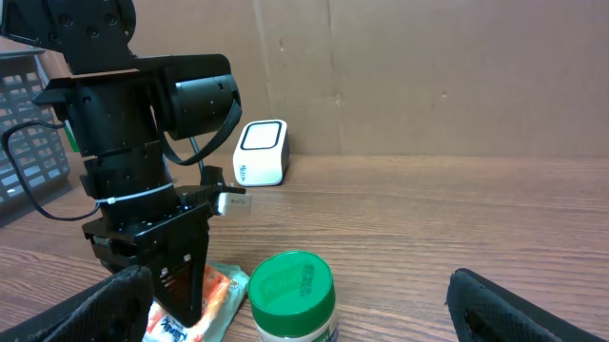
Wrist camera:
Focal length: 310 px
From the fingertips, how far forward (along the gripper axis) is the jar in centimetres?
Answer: 9.3 centimeters.
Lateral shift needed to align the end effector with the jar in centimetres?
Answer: Left: 0.5 centimeters.
